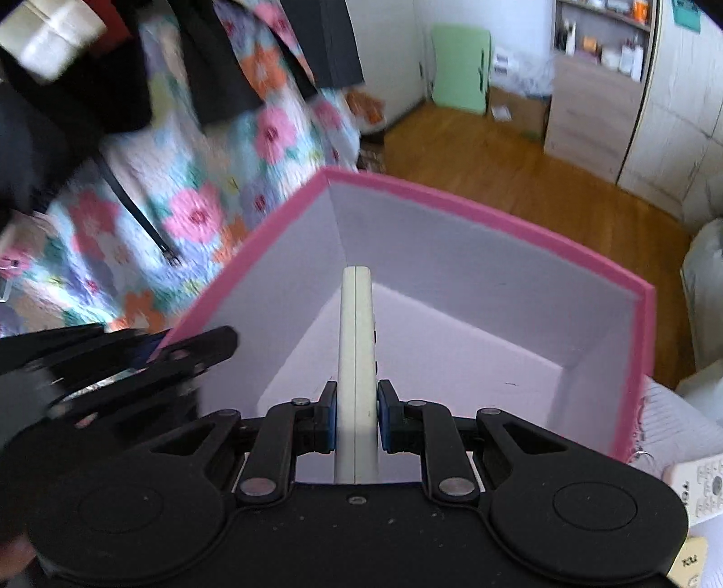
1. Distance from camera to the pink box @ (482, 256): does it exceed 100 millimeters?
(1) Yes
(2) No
(1) Yes
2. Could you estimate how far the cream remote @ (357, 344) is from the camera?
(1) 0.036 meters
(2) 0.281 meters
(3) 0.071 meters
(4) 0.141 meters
(4) 0.141 meters
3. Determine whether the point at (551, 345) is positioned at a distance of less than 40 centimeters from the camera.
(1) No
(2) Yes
(2) Yes
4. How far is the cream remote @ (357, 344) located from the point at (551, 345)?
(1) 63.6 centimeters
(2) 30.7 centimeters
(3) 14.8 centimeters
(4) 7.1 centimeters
(3) 14.8 centimeters
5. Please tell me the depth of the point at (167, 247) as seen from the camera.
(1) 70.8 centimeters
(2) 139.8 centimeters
(1) 70.8 centimeters
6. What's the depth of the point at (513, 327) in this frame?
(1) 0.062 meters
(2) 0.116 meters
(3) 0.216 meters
(3) 0.216 meters
